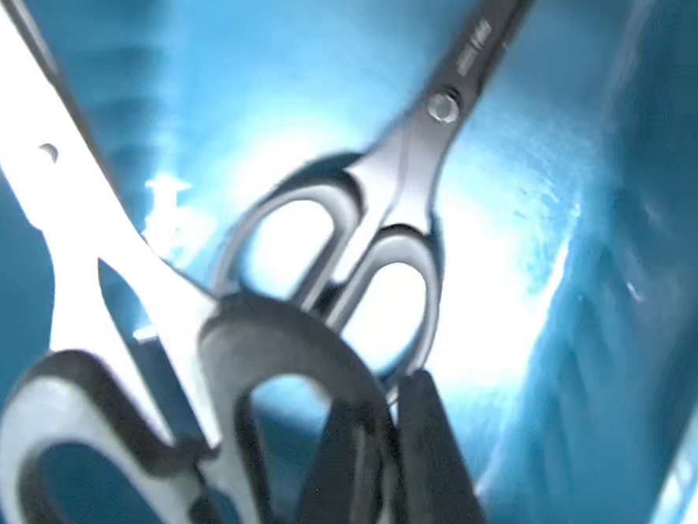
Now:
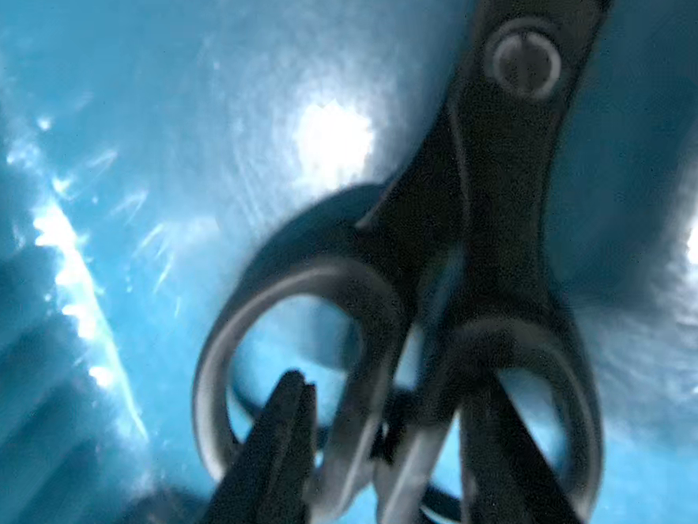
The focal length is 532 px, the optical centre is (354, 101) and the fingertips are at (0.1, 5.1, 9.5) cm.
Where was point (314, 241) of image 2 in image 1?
[319, 173]
